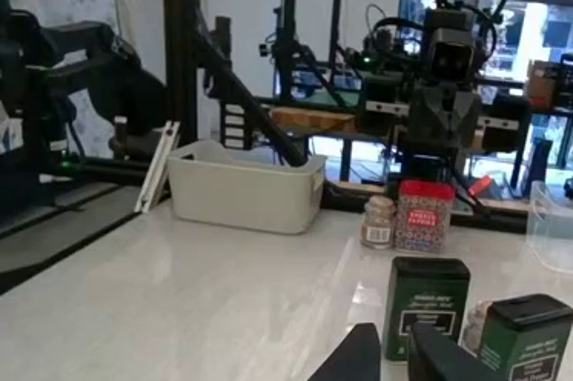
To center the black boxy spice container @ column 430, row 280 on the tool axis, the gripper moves 4.8 centimetres right and 8.9 centimetres down.
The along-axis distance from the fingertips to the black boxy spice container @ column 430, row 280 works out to 25.9 centimetres.
